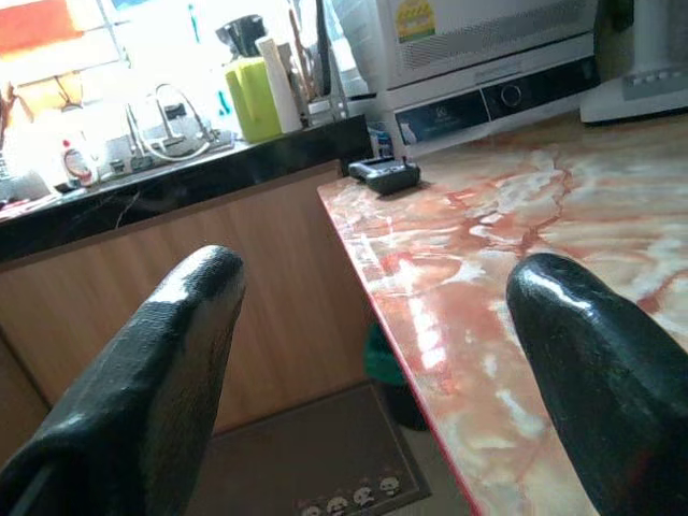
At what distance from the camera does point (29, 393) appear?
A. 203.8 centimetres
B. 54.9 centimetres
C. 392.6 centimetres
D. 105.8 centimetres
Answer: D
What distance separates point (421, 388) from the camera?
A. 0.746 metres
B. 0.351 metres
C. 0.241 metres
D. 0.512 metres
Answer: C
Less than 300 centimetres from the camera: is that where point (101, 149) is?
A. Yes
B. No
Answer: A
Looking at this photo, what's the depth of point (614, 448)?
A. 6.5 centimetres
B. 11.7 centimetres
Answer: A
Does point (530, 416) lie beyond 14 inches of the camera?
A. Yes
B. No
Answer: B
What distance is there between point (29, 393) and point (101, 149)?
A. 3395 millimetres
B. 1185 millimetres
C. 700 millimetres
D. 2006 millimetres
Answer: C
